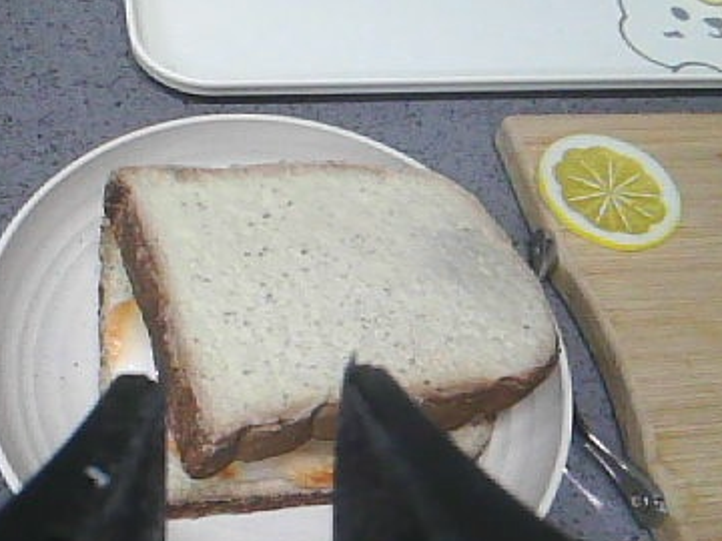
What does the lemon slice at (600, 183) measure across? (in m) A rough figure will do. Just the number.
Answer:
0.06
